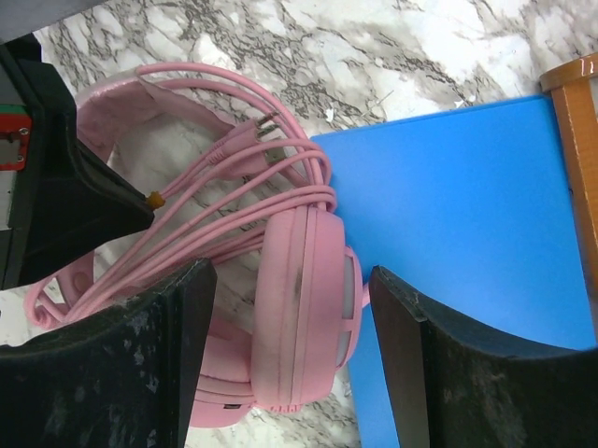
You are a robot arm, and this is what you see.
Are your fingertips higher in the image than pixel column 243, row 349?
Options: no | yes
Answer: yes
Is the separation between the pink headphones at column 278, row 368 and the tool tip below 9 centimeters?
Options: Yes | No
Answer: Yes
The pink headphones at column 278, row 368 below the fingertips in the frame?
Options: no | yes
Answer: yes
